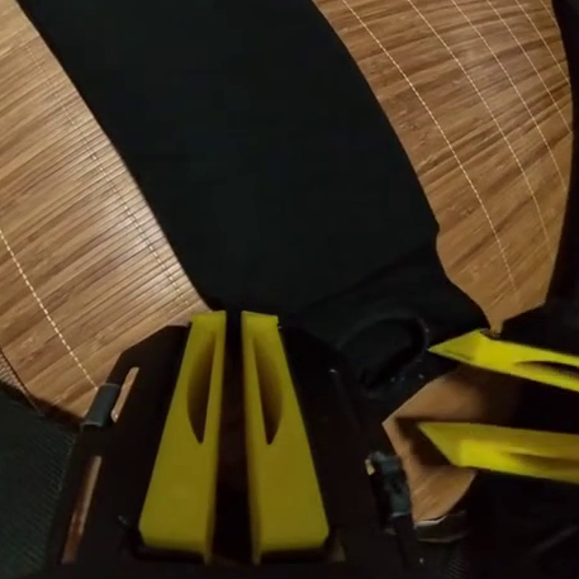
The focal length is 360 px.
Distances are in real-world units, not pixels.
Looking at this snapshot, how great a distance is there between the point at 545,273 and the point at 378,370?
7.93 inches

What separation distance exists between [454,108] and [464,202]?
0.261 feet

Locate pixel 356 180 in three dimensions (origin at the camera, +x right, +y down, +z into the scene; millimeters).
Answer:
(45, -71, 228)

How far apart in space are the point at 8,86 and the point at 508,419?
0.47m

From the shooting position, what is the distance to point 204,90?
7.94 inches

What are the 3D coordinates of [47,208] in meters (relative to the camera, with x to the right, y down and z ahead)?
(-0.144, -0.053, 0.182)

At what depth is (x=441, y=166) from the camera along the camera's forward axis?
0.836 feet

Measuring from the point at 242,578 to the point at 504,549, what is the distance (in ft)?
0.89

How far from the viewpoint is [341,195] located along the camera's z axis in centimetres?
22.5

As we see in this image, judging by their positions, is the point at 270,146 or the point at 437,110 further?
the point at 437,110

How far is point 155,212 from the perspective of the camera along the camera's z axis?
198 mm

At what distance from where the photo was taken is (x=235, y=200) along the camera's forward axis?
0.21 meters

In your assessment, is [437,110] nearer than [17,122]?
No

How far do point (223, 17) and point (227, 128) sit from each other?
0.09m

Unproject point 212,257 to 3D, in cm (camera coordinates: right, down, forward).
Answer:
(-4.5, -1.9, 20.5)

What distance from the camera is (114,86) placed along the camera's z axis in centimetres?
18.8

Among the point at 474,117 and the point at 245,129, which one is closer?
the point at 245,129

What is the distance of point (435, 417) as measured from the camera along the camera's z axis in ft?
0.85

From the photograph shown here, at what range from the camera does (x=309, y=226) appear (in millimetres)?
220

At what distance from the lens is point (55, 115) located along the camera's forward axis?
0.599ft

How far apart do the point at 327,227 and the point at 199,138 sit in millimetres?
95
